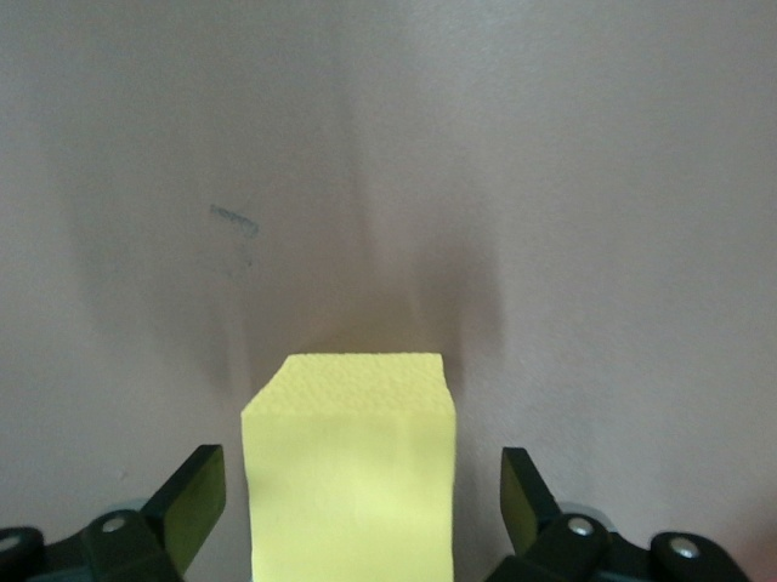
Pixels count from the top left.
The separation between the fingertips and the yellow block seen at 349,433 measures 0.048 m.
